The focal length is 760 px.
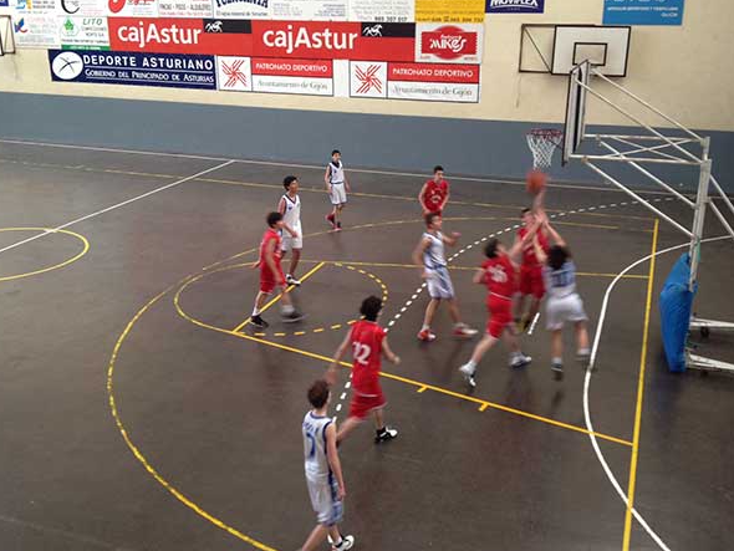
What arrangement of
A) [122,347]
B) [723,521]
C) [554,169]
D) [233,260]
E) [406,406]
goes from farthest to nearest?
[554,169] > [233,260] > [122,347] > [406,406] > [723,521]

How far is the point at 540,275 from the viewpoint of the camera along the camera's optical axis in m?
10.8

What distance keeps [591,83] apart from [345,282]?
10.9 metres

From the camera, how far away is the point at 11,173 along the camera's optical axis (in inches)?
873

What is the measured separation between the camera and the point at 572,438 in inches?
340

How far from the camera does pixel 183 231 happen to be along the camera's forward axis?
654 inches

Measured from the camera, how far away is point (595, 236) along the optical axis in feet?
53.7

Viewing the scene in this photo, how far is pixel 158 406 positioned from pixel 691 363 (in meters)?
6.99

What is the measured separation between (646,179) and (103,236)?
14.0 metres

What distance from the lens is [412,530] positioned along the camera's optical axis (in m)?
7.13

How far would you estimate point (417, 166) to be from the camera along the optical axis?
22818 millimetres

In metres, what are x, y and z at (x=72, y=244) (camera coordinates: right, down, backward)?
(-6.14, -0.65, -15.82)

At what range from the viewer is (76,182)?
21.2 metres

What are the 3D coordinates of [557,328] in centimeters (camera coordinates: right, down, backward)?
(241, 68, -957)

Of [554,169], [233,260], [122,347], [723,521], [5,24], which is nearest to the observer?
[723,521]

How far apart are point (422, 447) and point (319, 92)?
16846mm

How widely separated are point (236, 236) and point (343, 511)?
32.4 ft

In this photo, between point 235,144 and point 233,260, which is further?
point 235,144

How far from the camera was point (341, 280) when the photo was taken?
13.7 meters

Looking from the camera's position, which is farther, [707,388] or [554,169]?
[554,169]

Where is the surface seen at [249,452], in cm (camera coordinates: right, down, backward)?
(-131, 196, -842)

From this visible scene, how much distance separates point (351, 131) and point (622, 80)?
7.92m

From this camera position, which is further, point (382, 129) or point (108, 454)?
point (382, 129)
